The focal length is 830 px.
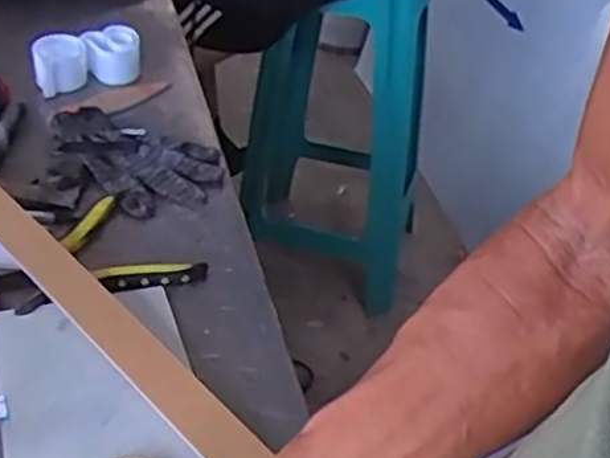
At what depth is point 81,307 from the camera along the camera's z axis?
64.0 centimetres

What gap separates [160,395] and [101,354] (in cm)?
5.7

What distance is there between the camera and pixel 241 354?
0.639m

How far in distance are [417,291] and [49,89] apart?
47.54 inches

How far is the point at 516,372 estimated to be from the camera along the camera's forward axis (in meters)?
0.387

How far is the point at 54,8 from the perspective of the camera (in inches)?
45.66

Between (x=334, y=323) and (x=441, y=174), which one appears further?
(x=441, y=174)

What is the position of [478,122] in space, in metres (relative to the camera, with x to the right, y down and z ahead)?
(0.429, -0.263, 2.097)

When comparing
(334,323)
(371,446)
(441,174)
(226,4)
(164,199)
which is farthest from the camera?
(441,174)

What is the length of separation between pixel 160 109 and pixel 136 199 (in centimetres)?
18.5

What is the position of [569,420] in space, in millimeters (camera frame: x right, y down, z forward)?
(100, 72, 317)

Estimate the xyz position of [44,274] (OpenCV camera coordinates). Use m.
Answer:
(-0.210, 0.037, 0.662)

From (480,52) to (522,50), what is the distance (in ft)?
0.531

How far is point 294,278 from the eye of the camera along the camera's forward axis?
1743 millimetres

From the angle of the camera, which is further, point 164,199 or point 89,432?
point 164,199

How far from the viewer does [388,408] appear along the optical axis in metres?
0.374

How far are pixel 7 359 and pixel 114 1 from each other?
73.8 cm

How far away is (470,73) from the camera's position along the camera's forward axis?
1.989 meters

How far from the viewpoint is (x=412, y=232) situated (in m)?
1.971

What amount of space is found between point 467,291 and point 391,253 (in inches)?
58.32

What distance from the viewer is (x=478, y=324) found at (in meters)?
0.394

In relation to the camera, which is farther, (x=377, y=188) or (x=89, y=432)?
(x=377, y=188)

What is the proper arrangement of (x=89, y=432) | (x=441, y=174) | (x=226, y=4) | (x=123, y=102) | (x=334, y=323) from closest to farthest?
(x=89, y=432), (x=123, y=102), (x=226, y=4), (x=334, y=323), (x=441, y=174)
